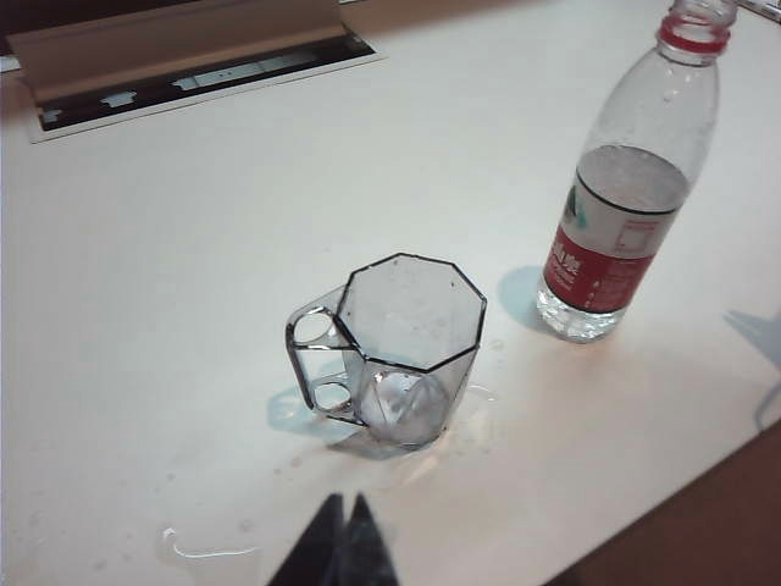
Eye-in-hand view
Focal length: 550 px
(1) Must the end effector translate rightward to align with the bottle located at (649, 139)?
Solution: yes
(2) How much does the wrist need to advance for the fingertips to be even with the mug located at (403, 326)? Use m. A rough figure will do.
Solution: 0.23 metres
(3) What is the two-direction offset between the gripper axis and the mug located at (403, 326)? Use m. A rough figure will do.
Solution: 0.01 metres right, then 0.11 metres down
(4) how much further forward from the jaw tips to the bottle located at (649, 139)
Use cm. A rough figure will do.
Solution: 23 centimetres
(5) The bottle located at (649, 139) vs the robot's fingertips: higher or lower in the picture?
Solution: higher
